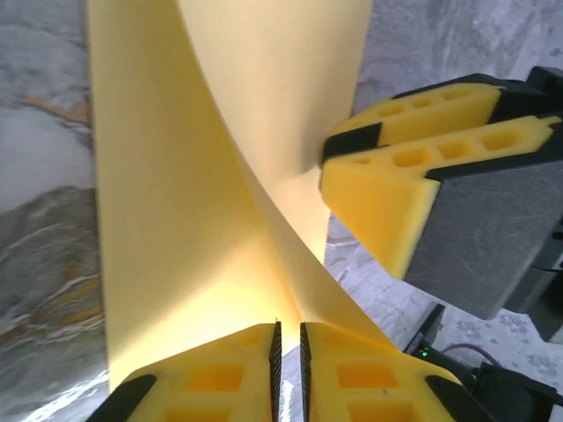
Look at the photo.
Say how far the surface at x=139, y=250 is from the surface at x=170, y=236. I need it in m. Return JSON.
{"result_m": 0.009}
Say how far the surface at x=322, y=370 is from the surface at x=129, y=290. I need it in m. Return JSON.
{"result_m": 0.051}
Say how far the surface at x=277, y=114 is from the surface at x=502, y=381. I need it in m. Return JSON.
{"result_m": 0.365}
Estimate the camera's range to the surface at x=502, y=381. I need it in m. Return JSON.
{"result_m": 0.330}
At what distance from the camera does the surface at x=277, y=114 appear (m)? Return JSON.
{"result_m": 0.106}
